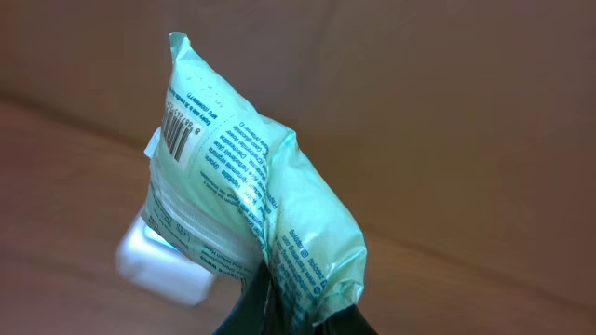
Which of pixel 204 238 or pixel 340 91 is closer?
pixel 204 238

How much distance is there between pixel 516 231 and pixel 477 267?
82 millimetres

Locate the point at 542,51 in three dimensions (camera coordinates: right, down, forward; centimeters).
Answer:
(19.6, -9.1, 23.7)

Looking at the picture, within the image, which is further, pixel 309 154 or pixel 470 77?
pixel 309 154

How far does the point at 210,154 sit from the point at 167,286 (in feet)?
0.94

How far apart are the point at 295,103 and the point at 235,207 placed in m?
0.25

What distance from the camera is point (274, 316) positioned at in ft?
0.25

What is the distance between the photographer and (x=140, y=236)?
289 mm

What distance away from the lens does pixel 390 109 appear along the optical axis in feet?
1.01

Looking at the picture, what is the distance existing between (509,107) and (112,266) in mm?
428

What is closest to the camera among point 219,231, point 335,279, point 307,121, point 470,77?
point 335,279

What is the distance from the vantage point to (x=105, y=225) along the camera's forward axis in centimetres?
34.0

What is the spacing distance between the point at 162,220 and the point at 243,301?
0.06 m

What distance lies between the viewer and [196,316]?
1.032 ft

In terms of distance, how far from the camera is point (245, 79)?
1.053 ft

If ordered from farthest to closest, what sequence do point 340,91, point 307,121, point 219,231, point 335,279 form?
point 307,121
point 340,91
point 219,231
point 335,279

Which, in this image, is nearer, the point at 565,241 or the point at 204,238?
the point at 204,238

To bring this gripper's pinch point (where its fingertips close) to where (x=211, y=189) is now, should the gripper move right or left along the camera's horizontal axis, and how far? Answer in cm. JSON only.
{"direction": "left", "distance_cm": 2.6}

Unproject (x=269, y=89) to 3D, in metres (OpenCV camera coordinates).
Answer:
(-0.027, -0.082, 0.324)

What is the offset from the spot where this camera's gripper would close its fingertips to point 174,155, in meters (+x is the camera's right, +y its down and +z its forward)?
(-0.040, -0.038, 0.005)

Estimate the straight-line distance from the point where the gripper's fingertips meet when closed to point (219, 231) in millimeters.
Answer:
28

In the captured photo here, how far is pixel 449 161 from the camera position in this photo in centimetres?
34.3

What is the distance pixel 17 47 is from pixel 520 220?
662 mm

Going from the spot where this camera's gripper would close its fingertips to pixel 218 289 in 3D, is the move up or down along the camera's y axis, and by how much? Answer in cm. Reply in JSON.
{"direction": "down", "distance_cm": 10.3}

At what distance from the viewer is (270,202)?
88 mm

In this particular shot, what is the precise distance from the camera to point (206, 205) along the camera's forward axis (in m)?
0.10

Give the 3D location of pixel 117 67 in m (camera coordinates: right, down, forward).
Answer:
(-0.205, -0.114, 0.346)
